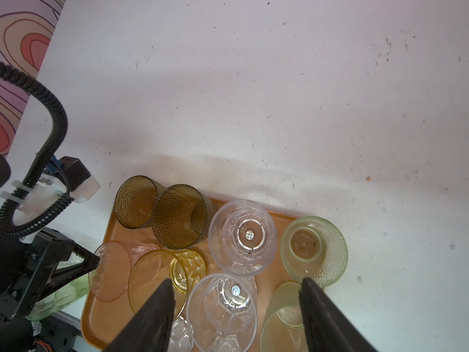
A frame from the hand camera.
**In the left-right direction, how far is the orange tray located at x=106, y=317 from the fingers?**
8.7 inches to the left

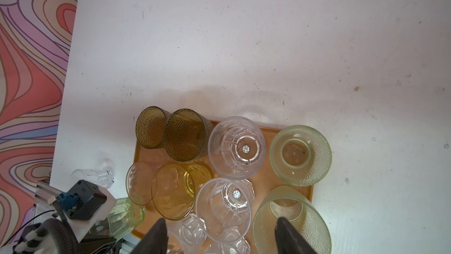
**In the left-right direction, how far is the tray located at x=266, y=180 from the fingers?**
3.5 inches to the right

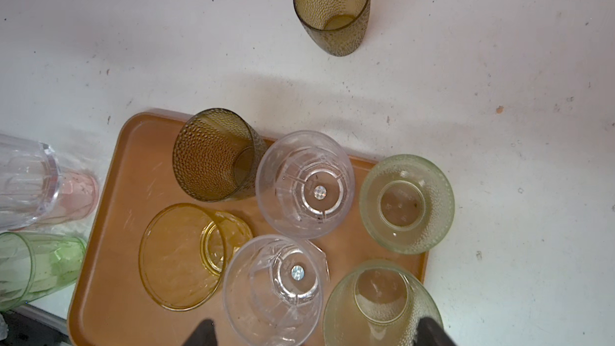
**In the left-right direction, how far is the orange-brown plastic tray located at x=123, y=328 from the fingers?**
8.3 inches to the left

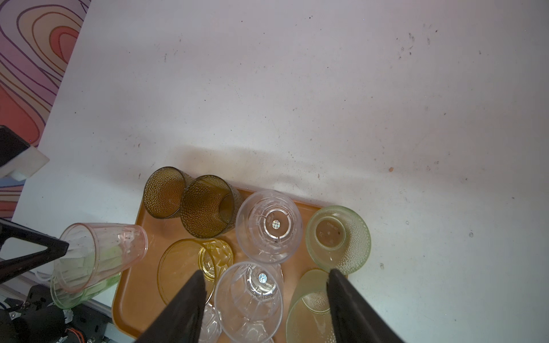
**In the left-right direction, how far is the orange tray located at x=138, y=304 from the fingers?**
8.8 inches to the left

